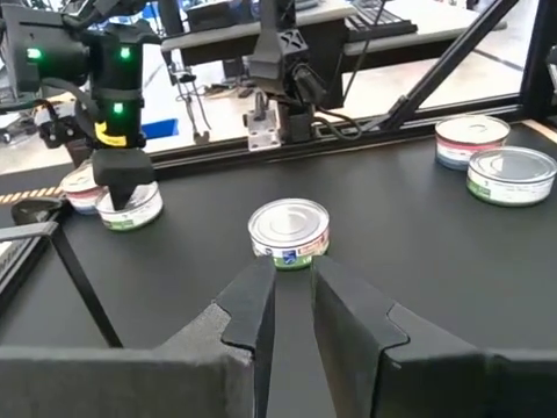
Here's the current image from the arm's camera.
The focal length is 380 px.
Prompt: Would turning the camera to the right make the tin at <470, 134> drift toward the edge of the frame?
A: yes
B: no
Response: B

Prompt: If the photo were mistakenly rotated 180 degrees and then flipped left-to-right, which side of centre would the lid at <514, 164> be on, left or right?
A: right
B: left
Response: A

